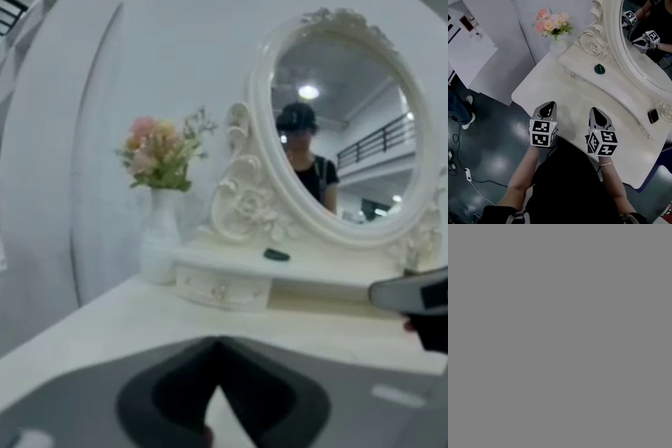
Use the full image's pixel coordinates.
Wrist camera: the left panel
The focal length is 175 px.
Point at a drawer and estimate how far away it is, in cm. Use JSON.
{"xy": [220, 291], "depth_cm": 28.9}
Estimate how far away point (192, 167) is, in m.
0.400
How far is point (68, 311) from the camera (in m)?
0.541
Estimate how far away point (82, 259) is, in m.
0.542
